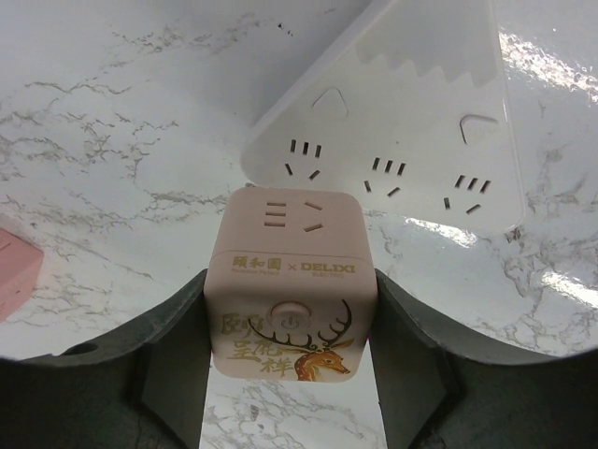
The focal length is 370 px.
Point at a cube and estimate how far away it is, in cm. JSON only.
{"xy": [291, 281], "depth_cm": 11.3}
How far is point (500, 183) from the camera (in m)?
0.178
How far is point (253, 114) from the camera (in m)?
0.211
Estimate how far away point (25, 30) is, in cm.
20.6
